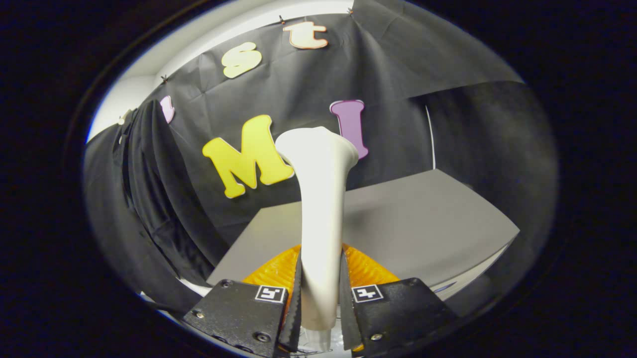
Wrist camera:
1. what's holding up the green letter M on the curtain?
The M is yellow, not green; can't see what holds it.
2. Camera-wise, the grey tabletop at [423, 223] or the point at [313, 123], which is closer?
grey tabletop at [423, 223]
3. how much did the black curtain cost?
Can't tell from a photo.
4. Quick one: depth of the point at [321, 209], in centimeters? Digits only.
12.6
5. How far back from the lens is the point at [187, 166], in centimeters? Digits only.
57.9
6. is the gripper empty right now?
No, it's holding something white.
